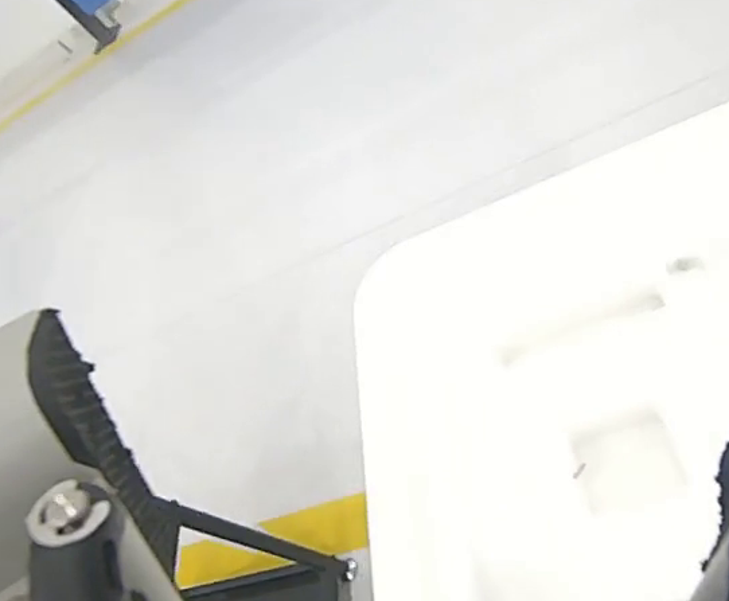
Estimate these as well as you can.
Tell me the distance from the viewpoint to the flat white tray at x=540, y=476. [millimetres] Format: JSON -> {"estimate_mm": 302}
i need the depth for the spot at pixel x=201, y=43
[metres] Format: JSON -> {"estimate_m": 2.550}
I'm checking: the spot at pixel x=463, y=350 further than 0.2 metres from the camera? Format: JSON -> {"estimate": true}
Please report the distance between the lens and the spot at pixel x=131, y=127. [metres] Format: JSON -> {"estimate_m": 2.493}
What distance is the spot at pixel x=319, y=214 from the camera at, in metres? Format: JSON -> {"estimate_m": 1.638}
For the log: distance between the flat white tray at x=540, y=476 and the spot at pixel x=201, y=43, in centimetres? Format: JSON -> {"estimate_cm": 258.3}
